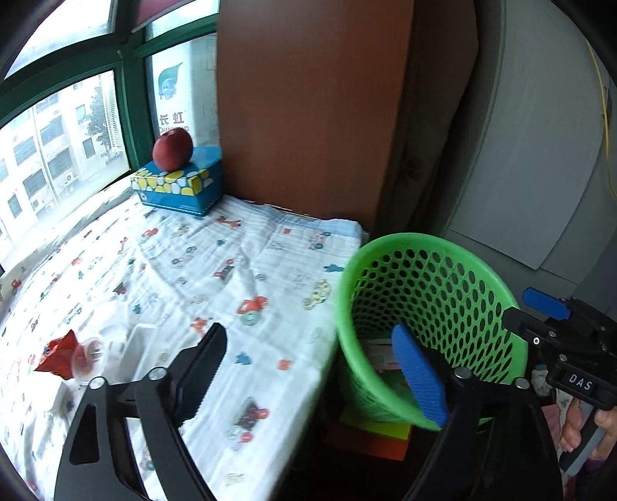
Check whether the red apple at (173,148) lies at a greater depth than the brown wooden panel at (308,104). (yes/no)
Yes.
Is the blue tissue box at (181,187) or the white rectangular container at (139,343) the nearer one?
The white rectangular container.
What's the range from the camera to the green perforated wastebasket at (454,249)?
31.4 cm.
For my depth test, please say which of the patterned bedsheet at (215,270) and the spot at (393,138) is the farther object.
The patterned bedsheet at (215,270).
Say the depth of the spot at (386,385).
17.3 cm.
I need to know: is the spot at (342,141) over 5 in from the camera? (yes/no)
Yes.
